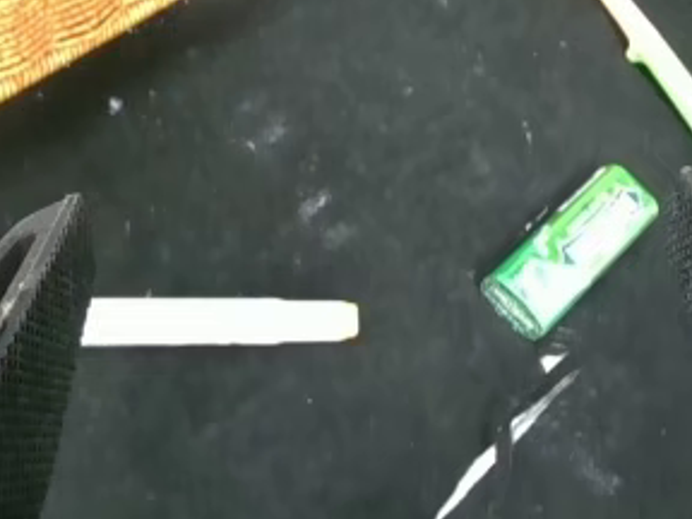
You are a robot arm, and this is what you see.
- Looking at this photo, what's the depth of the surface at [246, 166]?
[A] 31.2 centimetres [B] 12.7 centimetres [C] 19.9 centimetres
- [A] 31.2 centimetres
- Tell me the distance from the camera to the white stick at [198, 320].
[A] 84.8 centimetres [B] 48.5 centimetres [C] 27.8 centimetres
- [C] 27.8 centimetres
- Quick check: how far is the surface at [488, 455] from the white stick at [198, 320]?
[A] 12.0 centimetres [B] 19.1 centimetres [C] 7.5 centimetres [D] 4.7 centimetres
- [A] 12.0 centimetres
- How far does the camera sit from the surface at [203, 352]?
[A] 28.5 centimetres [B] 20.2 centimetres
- [A] 28.5 centimetres
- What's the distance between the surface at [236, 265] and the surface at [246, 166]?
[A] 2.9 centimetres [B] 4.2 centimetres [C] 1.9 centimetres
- [B] 4.2 centimetres
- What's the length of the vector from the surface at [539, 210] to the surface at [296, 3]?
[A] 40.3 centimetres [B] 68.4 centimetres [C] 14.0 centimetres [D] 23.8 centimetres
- [C] 14.0 centimetres
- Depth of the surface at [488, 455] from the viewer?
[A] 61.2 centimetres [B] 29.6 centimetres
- [B] 29.6 centimetres
